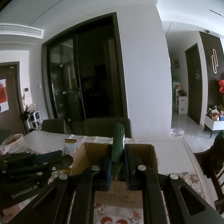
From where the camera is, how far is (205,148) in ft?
3.947

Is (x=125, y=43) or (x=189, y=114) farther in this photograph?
(x=189, y=114)

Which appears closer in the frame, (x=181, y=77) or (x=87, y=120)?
(x=87, y=120)

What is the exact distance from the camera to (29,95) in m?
1.853

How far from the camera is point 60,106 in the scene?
1.864 metres

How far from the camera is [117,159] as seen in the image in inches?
3.70

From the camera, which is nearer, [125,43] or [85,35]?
[125,43]

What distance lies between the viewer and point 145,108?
1.317 meters

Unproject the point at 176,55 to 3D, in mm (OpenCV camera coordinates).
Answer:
(2310, -2110, 2964)

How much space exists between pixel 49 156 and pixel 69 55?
1839 mm

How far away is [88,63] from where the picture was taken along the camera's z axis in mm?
1521

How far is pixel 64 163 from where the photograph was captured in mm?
125

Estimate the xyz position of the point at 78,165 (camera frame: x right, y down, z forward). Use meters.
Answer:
(-0.107, 0.165, 0.293)

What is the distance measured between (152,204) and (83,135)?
2.487ft

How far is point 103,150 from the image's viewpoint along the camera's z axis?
1.096 ft

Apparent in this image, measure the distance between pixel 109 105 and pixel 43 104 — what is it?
1369mm

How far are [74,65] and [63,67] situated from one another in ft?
0.848

